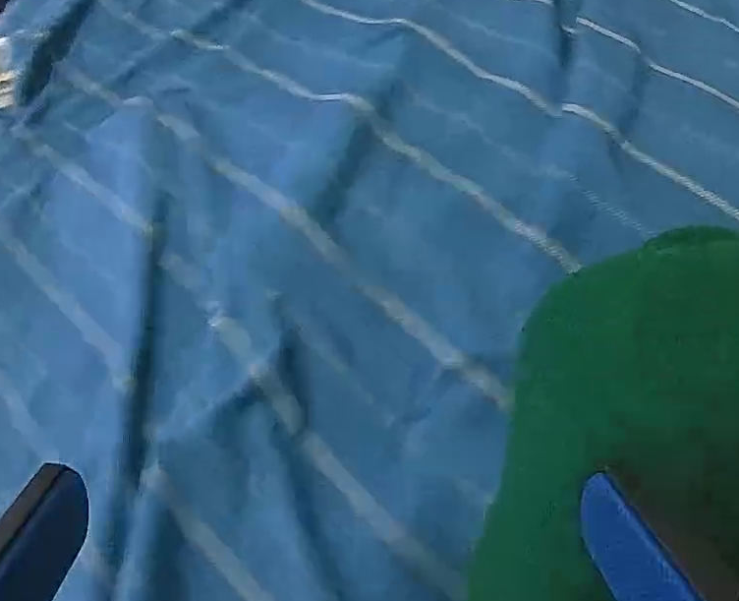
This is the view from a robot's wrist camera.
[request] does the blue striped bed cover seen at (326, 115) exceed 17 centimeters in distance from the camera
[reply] Yes
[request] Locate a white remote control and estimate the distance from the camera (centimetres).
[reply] There isn't a white remote control in this view.
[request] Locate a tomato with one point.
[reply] I can't tell, because I don't see any tomato.
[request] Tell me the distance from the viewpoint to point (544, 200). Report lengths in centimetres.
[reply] Roughly 25.0 centimeters
